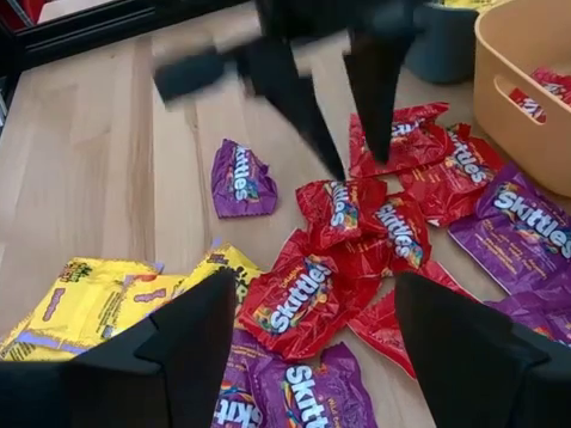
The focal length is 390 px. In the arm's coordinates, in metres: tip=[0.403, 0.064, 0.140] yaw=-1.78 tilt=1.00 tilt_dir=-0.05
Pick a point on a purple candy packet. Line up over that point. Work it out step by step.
Purple candy packet: at (312, 397)
Where the gripper would land: (360, 389)
Offset right in the picture ≈ -0.026 m
Offset up in the picture ≈ -0.004 m
Picture right, in the arm's axes = (cos(yaw), sin(yaw)) = (cos(-1.78), sin(-1.78)) = (-0.208, -0.978)
Picture up, in the arm's axes = (-sin(yaw), cos(yaw)) = (0.978, -0.208)
Move = offset right × picture right + offset up × picture up = -0.026 × (-0.208, -0.978) + (-0.004) × (0.978, -0.208) = (0.001, 0.026) m
New position = tip + move = (0.403, 0.064) + (0.001, 0.026) = (0.404, 0.090) m
Length of the move = √(0.001² + 0.026²) = 0.026 m
Lined up already (within 0.02 m)? 0.026 ≥ 0.02, so no
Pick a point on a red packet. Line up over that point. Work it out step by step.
Red packet: at (418, 147)
Where the gripper would land: (360, 389)
Offset right in the picture ≈ 0.064 m
Offset up in the picture ≈ 0.167 m
Picture right, in the arm's axes = (cos(yaw), sin(yaw)) = (cos(-1.78), sin(-1.78)) = (-0.208, -0.978)
Picture up, in the arm's axes = (-sin(yaw), cos(yaw)) = (0.978, -0.208)
Move = offset right × picture right + offset up × picture up = 0.064 × (-0.208, -0.978) + 0.167 × (0.978, -0.208) = (0.150, -0.097) m
New position = tip + move = (0.403, 0.064) + (0.150, -0.097) = (0.553, -0.033) m
Length of the move = √(0.150² + (-0.097)²) = 0.179 m
Lined up already (within 0.02 m)? 0.179 ≥ 0.02, so no
